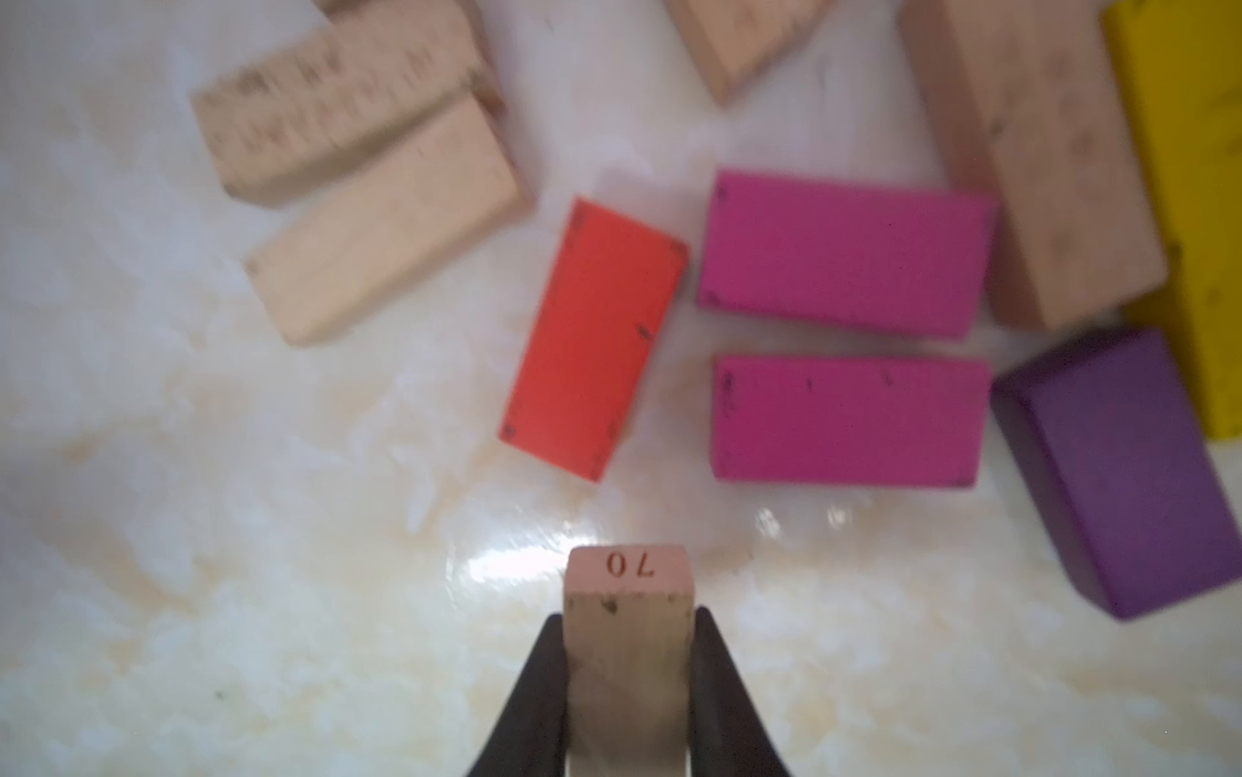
- With y pointing up, when moving the mouse from the red block near x=594, y=335 to the plain wooden block near x=629, y=645, is the vertical offset positive or negative?
(A) negative (B) positive
- (A)
- If the image's left-right axis were reversed, which side of the purple block near x=1122, y=472 would the red block near x=594, y=335 be on: right or left?
(A) right (B) left
- (A)
- If a caption for this image read 'the plain wooden block near x=629, y=645 is on the right, the purple block near x=1122, y=472 is on the left', would the caption contain an error?
(A) yes (B) no
- (A)
- If the plain wooden block near x=629, y=645 and the red block near x=594, y=335 swapped places, would the plain wooden block near x=629, y=645 end up farther from the camera than it is now?
(A) no (B) yes
- (B)
- Which of the plain wooden block near x=629, y=645 or the red block near x=594, y=335 could the wrist camera touch with a longer straight move?
(A) the plain wooden block (B) the red block
- (B)
